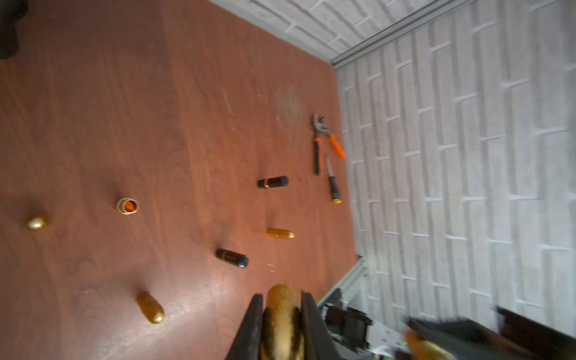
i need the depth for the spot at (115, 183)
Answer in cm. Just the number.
28.1
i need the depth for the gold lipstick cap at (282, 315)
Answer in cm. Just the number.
7.6
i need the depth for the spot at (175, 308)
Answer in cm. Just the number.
32.7
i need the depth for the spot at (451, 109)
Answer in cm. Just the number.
58.5
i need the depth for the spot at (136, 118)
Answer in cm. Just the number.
30.3
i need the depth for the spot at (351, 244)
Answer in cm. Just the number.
77.5
